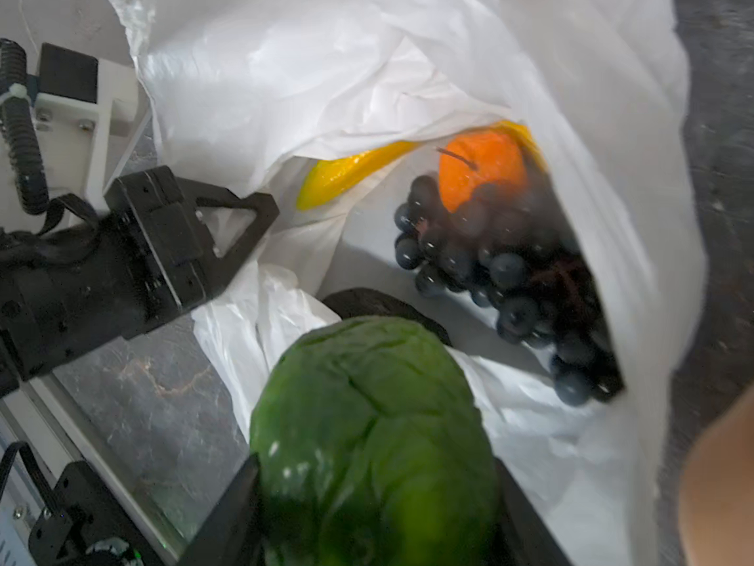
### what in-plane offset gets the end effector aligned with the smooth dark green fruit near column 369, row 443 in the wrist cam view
Translate 0.1 cm left and 2.1 cm up.

